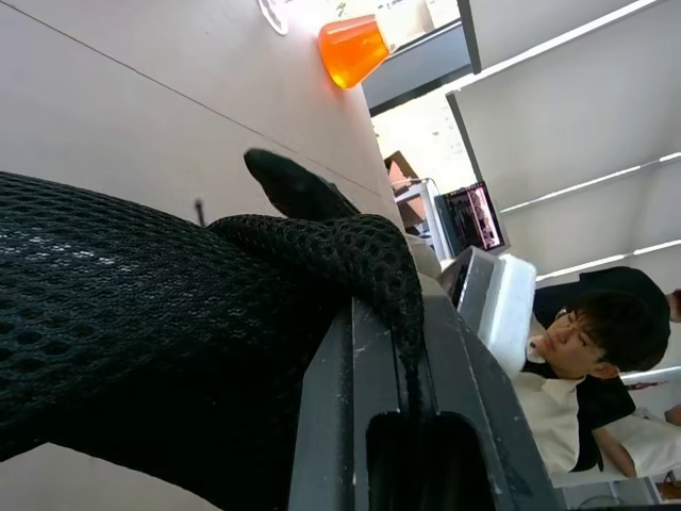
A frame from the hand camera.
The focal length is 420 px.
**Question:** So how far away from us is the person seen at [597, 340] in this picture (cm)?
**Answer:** 106.0cm or so.

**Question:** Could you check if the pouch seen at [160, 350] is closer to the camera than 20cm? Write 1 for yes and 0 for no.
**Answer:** 1

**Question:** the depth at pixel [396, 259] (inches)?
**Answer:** Approximately 3.0in.

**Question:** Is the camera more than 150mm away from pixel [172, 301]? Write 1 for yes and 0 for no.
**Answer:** 0

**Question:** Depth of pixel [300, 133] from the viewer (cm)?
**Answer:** The camera is 46.1cm from pixel [300, 133].

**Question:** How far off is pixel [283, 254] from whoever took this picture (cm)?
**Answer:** It's 8.9cm away.

